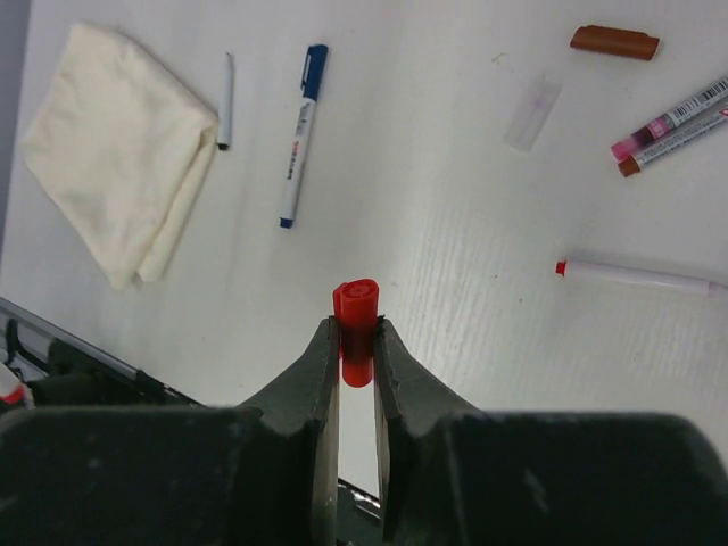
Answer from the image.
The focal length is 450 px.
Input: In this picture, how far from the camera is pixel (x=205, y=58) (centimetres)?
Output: 39.7 cm
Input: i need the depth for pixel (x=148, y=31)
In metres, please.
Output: 0.436 m
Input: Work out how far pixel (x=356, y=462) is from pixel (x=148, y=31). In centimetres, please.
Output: 44.7 cm
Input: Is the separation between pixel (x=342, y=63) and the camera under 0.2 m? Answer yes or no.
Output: No
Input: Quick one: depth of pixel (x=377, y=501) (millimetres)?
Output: 312 mm
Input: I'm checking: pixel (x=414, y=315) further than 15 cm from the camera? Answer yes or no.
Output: Yes
